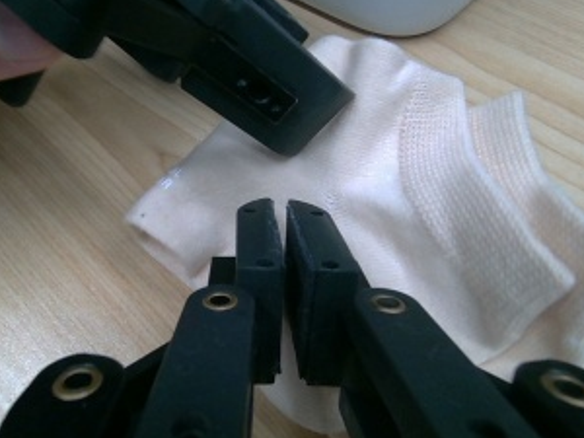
Operator: Which is nearer to us in this shot, the spot at pixel column 45, row 121 or the spot at pixel column 18, row 61?
Robot: the spot at pixel column 18, row 61
Operator: How far back from the lens is the spot at pixel column 448, row 281?
Robot: roughly 0.096 m
Operator: Could you estimate how far the spot at pixel column 34, row 296 is from the camera?
Robot: roughly 0.108 m
Operator: What's the depth of the spot at pixel column 39, row 170 in this frame?
Robot: roughly 0.129 m
Operator: How far is the spot at pixel column 577, row 158 from me, looking through this camera?
Robot: roughly 0.147 m
Operator: Is the spot at pixel column 302, row 129 more than 0.22 m from where the picture was taken?
Robot: no
Operator: Say how far the spot at pixel column 448, row 281 is from the spot at pixel column 577, row 158.
Robot: roughly 0.084 m
